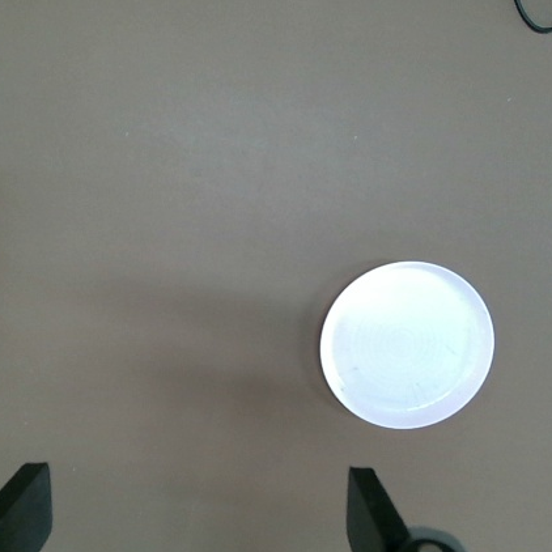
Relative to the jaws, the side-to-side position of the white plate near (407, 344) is 20.2 centimeters to the right.
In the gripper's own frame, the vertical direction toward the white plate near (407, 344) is down.
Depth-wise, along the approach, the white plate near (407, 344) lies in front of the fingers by 38.9 centimeters.
